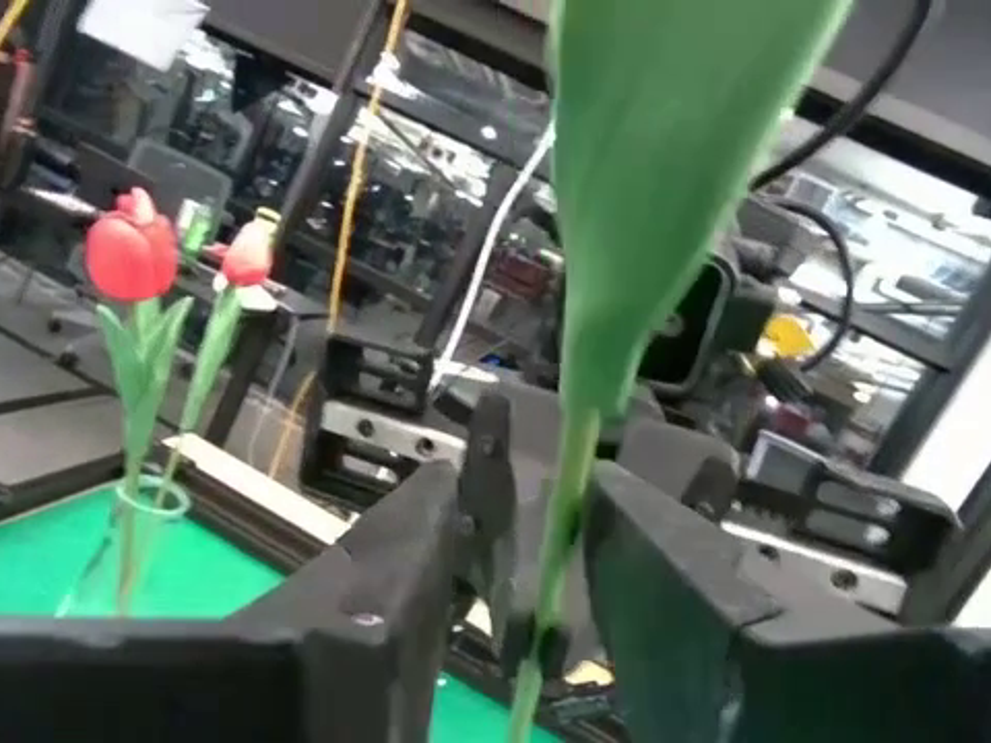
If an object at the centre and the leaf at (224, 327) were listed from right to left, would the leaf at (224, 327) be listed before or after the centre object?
after
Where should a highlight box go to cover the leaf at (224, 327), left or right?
left
